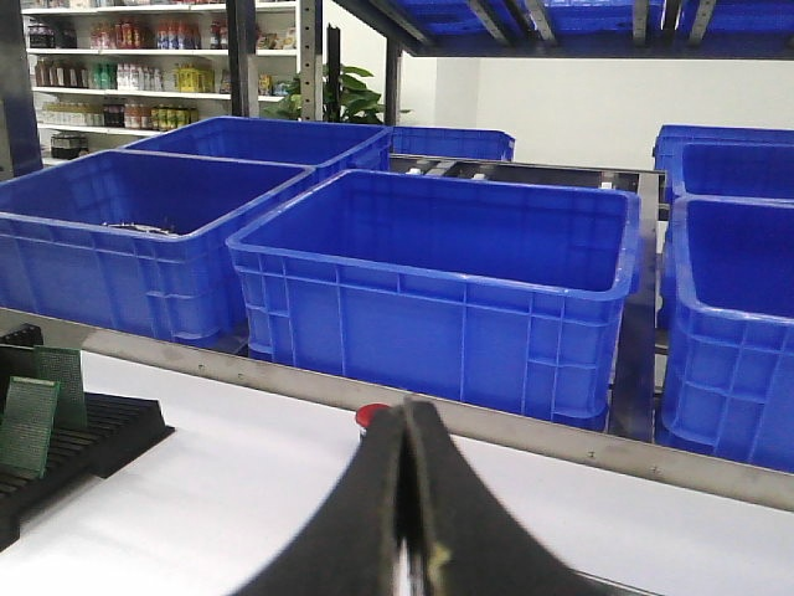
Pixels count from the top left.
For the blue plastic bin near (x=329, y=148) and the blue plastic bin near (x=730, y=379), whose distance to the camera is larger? The blue plastic bin near (x=329, y=148).
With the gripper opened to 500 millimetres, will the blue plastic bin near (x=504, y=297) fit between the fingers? Yes.
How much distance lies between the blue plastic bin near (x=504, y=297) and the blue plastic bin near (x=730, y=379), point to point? Around 204 millimetres.
